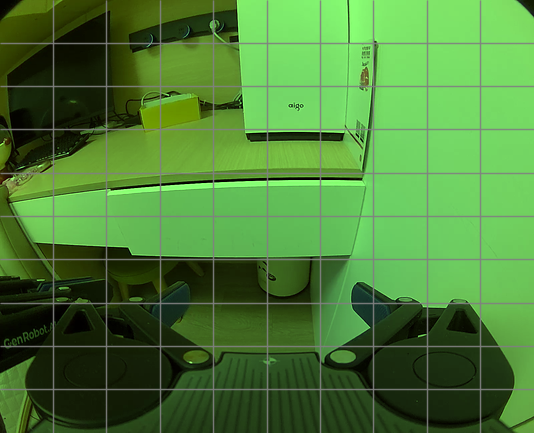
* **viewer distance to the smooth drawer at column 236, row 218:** 18.0 in
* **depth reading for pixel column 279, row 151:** 18.3 in
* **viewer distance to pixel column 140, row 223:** 18.8 in
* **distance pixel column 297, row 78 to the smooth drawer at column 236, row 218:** 12.5 in
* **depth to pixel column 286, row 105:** 18.8 in
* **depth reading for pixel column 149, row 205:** 17.6 in
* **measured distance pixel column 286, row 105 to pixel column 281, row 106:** 0.5 in
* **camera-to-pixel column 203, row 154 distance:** 19.1 in
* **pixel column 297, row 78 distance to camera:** 17.5 in
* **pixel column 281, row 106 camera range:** 18.9 in
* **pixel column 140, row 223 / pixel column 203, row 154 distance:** 7.9 in
